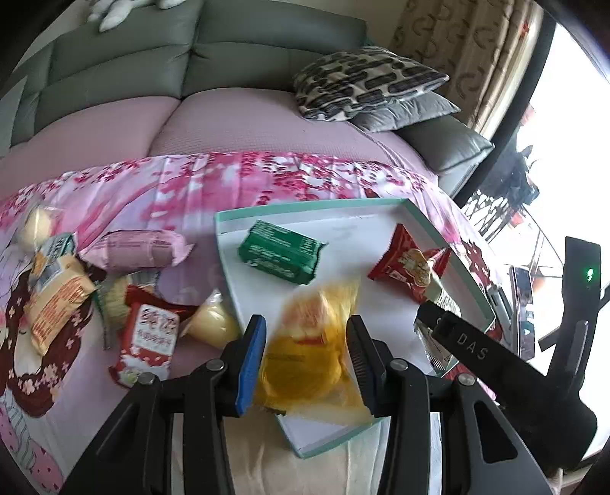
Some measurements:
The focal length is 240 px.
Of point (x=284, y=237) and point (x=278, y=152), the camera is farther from point (x=278, y=152).
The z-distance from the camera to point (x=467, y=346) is 9.6 centimetres.
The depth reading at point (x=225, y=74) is 63.3 centimetres.
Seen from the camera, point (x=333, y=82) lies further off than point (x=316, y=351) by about 37.5 centimetres.
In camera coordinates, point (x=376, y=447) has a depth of 14.6 centimetres.
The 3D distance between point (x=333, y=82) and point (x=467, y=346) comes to 64.3 centimetres.
